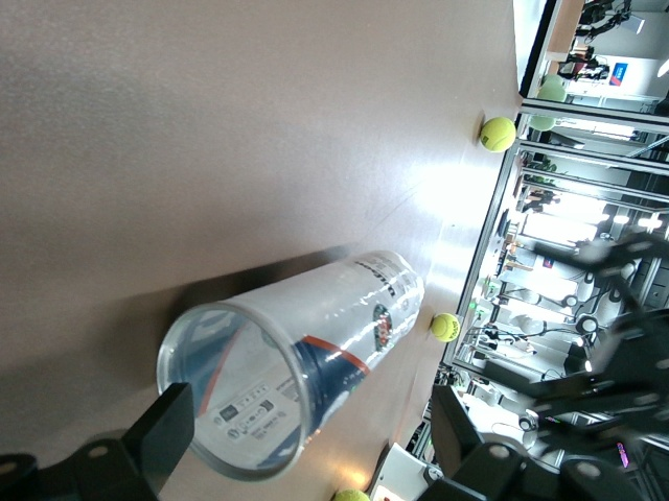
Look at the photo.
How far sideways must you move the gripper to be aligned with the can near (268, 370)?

Left: 2.5 centimeters.

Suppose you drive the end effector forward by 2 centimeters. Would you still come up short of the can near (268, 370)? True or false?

True.

